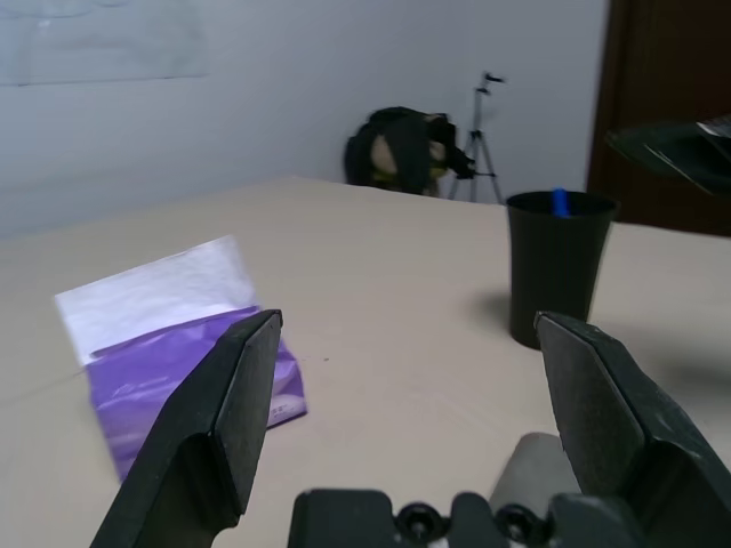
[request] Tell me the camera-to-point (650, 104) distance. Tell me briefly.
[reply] It's about 176.8 cm away.
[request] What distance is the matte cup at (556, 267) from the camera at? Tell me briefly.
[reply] I'd say 34.5 cm.
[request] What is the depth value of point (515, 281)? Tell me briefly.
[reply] 37.9 cm or so.
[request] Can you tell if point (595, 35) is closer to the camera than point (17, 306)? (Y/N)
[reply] N.
